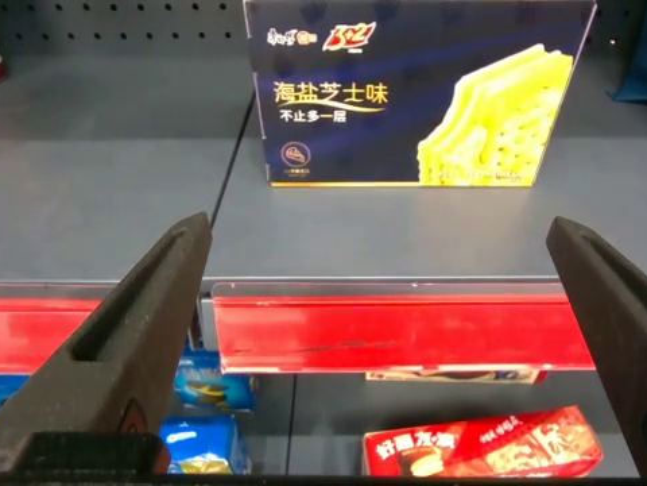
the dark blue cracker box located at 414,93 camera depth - 24 centimeters
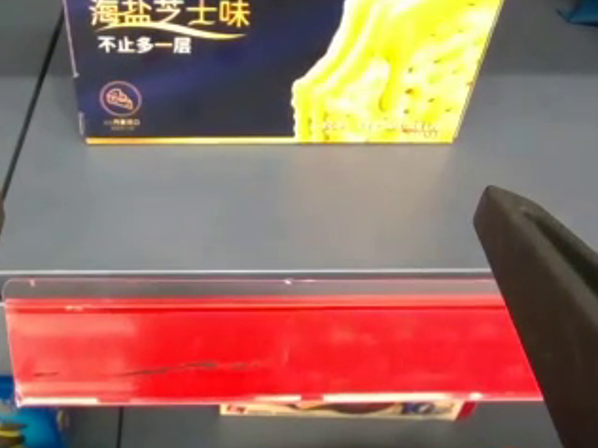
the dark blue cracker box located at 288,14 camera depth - 25 centimeters
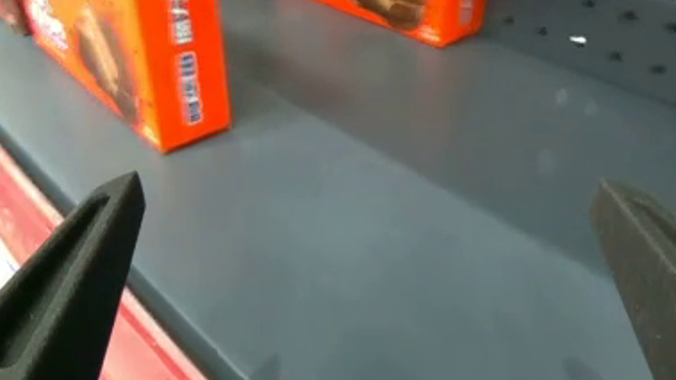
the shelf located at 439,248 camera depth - 28 centimeters
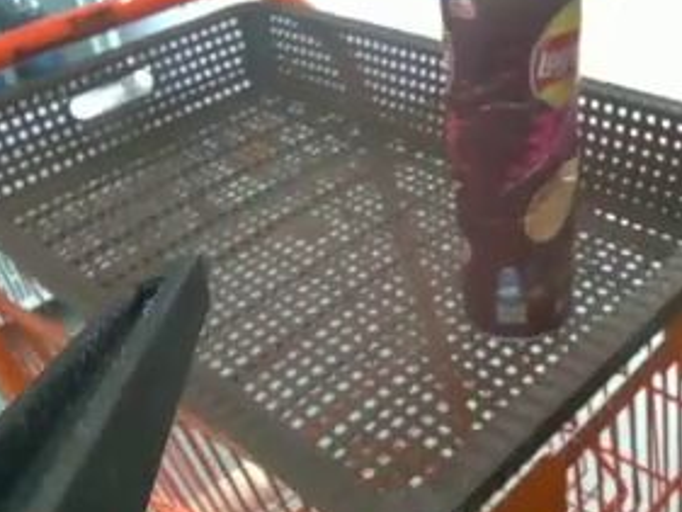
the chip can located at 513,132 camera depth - 38 centimeters
